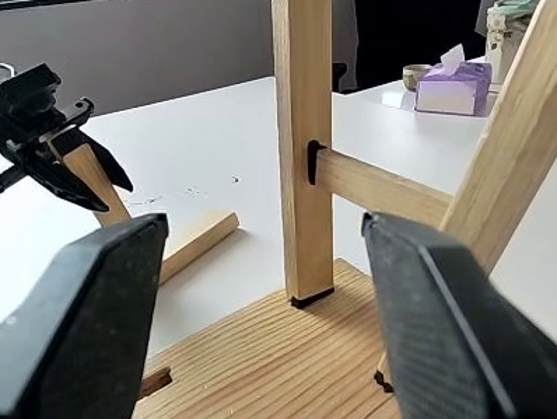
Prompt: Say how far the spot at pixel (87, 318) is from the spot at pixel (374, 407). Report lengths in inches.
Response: 7.9 in.

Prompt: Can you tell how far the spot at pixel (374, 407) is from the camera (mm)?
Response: 229 mm.

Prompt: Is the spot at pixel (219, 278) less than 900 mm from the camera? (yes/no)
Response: Yes.

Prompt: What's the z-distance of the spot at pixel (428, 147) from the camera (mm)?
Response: 579 mm.

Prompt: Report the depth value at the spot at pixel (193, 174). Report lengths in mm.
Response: 565 mm.

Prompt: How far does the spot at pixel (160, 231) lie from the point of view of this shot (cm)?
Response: 10.1 cm.

